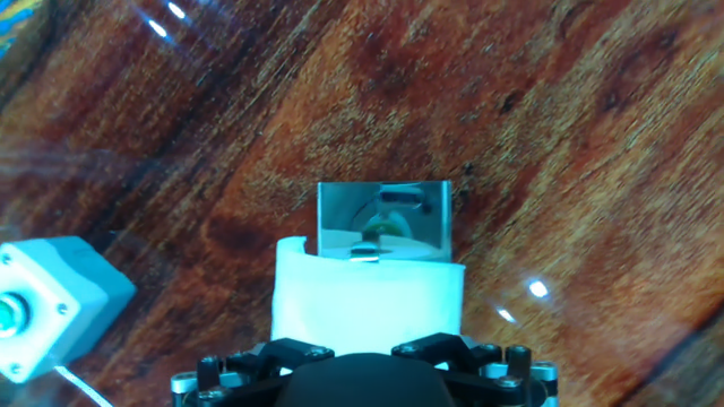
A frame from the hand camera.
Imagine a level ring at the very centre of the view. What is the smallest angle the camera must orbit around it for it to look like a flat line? 84 deg
